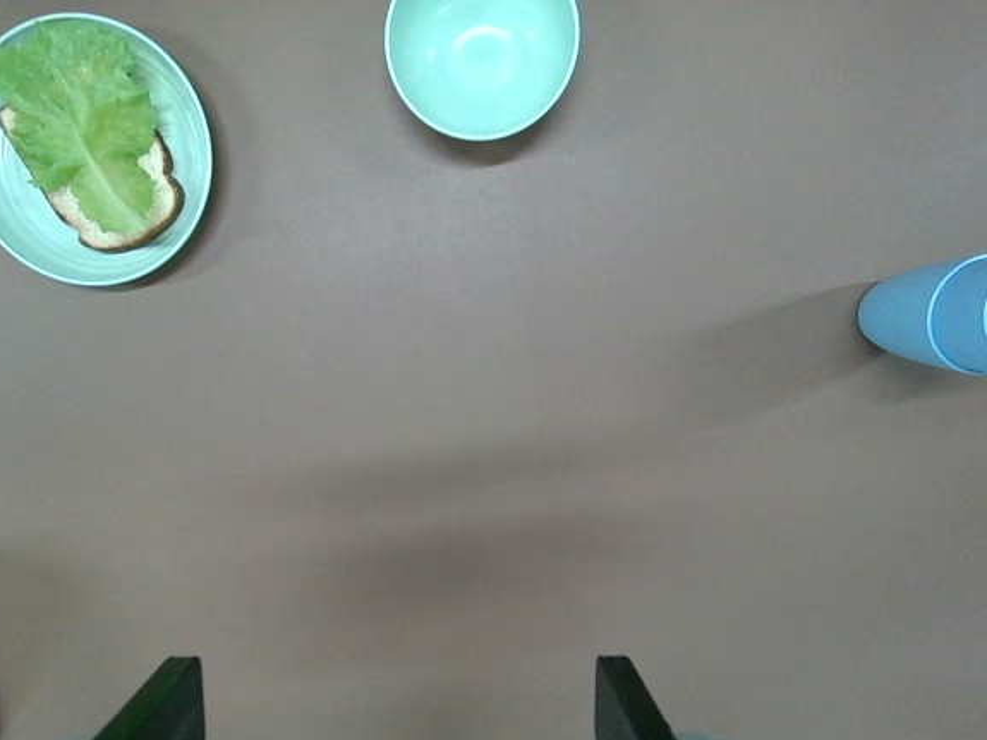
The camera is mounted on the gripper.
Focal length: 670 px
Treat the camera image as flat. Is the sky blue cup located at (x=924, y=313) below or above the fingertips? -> In the camera image, the sky blue cup located at (x=924, y=313) is above the fingertips.
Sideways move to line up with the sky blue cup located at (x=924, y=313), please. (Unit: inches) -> Should be 12.7 in right.
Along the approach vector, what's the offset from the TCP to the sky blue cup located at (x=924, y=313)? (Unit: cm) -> Around 27.5 cm to go.
